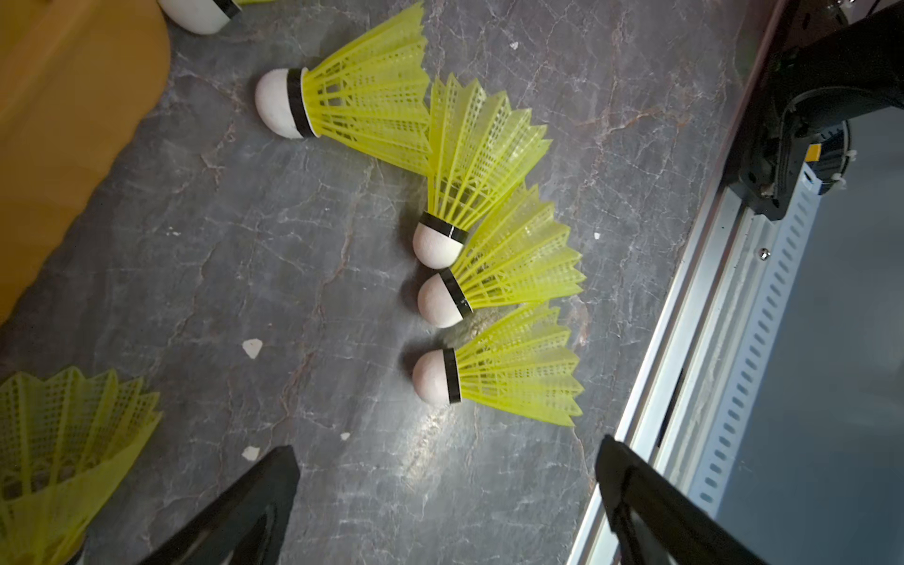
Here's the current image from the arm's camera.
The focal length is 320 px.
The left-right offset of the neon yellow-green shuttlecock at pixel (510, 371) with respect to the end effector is 1.2 inches right.
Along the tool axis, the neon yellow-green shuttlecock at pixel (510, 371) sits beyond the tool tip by 2.2 inches.
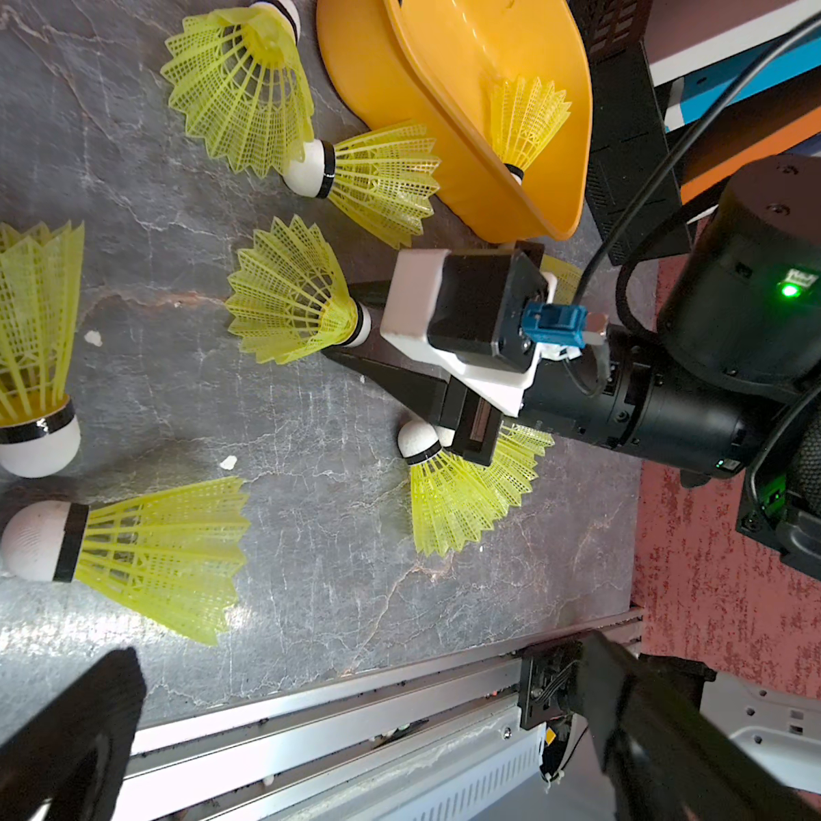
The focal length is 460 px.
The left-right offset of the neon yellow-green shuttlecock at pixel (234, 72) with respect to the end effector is 2.4 inches left.
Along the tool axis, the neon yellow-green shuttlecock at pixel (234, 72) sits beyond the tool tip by 8.0 inches.
